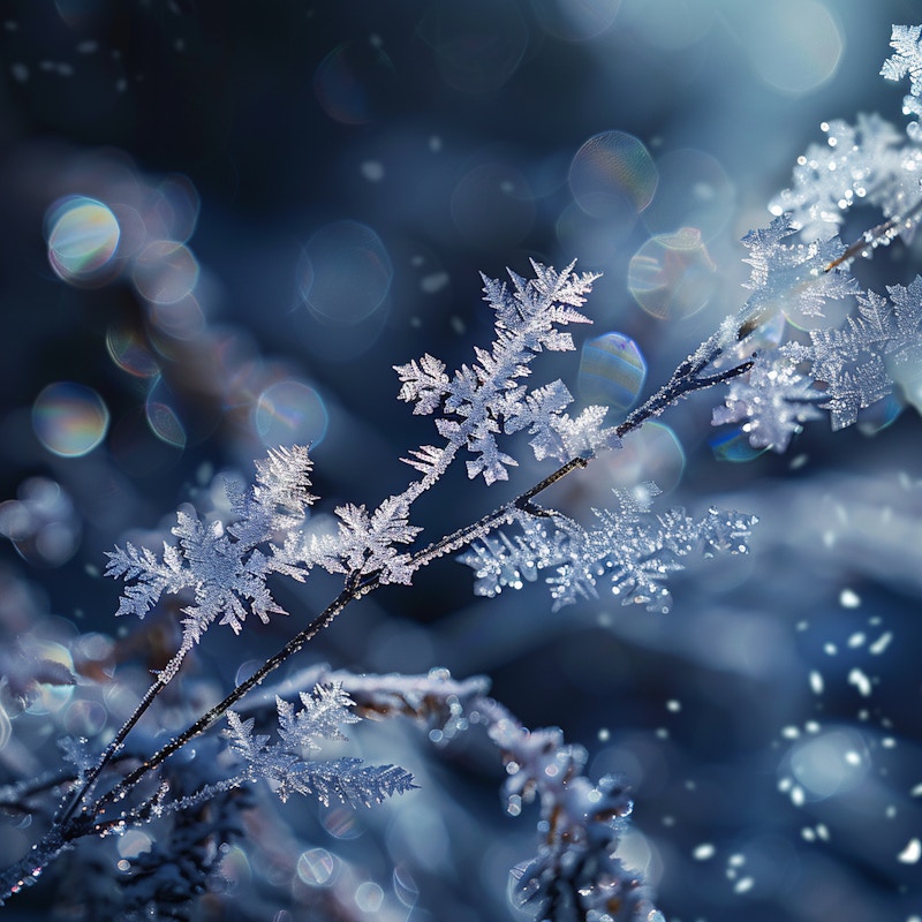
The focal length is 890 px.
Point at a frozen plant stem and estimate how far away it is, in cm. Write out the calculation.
Location: (364, 589)
Opposite edges: (65, 814), (750, 364)
Apparent size = √((750 - 65)² + (814 - 364)²) = 820 px
Physical size ≈ 4.5 cm
Distance from the camera = focal length × physical size / apparent size = 890 × 4.5 / 820 = 4.9 cm
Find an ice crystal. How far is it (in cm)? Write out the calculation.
Location: (605, 551)
Opposite edges: (465, 562), (748, 533)
Apparent size = √((748 - 465)² + (562 - 533)²) = 284 px
Physical size ≈ 1.6 cm
Distance from the camera = focal length × physical size / apparent size = 890 × 1.6 / 284 = 5.0 cm
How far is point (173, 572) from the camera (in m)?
0.05
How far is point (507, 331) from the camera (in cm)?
5.0
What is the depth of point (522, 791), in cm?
6.2
